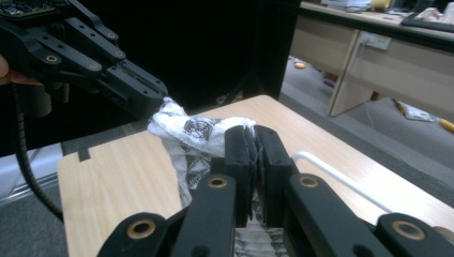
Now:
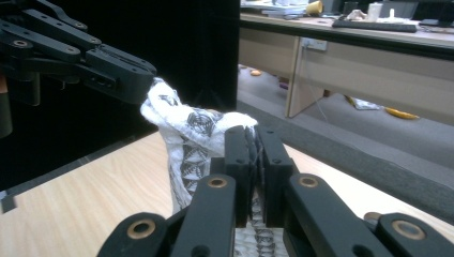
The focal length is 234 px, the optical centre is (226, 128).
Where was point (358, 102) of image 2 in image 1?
[409, 111]
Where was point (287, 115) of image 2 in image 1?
[329, 113]
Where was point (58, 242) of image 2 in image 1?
[127, 195]
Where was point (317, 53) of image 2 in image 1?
[376, 51]
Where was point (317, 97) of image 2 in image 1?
[364, 99]
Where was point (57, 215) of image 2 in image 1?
[124, 172]
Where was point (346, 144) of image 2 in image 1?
[390, 152]
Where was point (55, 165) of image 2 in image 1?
[105, 127]
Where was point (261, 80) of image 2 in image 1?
[305, 74]
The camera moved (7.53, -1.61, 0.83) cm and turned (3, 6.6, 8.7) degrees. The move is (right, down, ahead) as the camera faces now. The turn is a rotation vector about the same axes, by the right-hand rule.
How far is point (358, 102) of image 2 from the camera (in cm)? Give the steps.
In image 1: (409, 111)
Lens distortion: small
With the camera's turn undone = (409, 111) rotated by (-3, -6.6, -8.7) degrees = (365, 101)
Disparity in x = 365 - 358 = 7 px, too small to triangulate
Depth by eye ≈ 202.6 cm
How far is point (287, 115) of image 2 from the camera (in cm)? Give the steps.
In image 1: (329, 113)
Lens distortion: small
With the camera's turn undone = (329, 113) rotated by (-3, -6.6, -8.7) degrees = (296, 113)
Disparity in x = 296 - 287 = 9 px, too small to triangulate
Depth by eye ≈ 190.1 cm
